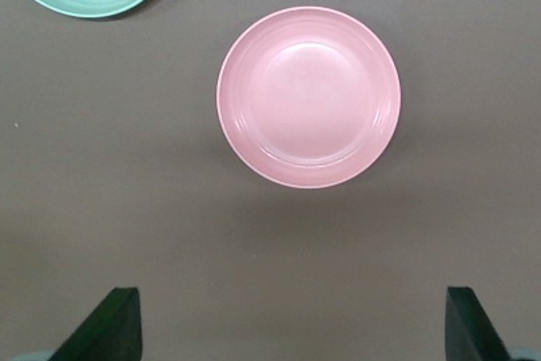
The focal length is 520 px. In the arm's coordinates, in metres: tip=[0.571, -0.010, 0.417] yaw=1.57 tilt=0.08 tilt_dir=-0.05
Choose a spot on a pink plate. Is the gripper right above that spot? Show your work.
Pink plate: at (310, 87)
Where the gripper would land: (319, 96)
Error right in the picture ≈ -0.010 m
Error up in the picture ≈ 0.010 m
Picture right, in the arm's axes = (cos(yaw), sin(yaw)) = (cos(1.57), sin(1.57)) = (0.001, 1.000)
Picture up, in the arm's axes = (-sin(yaw), cos(yaw)) = (-1.000, 0.001)
Move = error right × picture right + error up × picture up = -0.010 × (0.001, 1.000) + 0.010 × (-1.000, 0.001) = (-0.010, -0.010) m
Target = tip + move = (0.571, -0.010) + (-0.010, -0.010) = (0.561, -0.020) m
Length of the move = √((-0.010)² + (-0.010)²) = 0.014 m
Lined up (within 0.02 m)? 0.014 < 0.02, so yes
